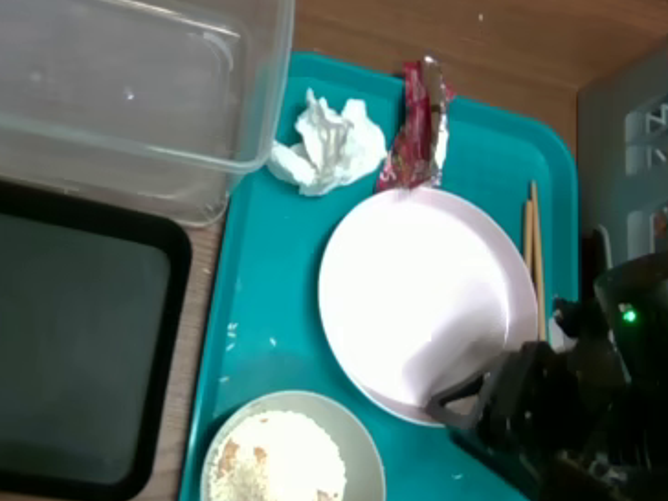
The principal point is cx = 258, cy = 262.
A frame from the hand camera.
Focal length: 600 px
1. Please provide the x, y, z coordinates, in inches, of the tissue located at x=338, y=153 in a frame centered at the closed fingertips of the gripper and aligned with the camera (x forward, y left, z up).
14.3, -2.5, 4.6
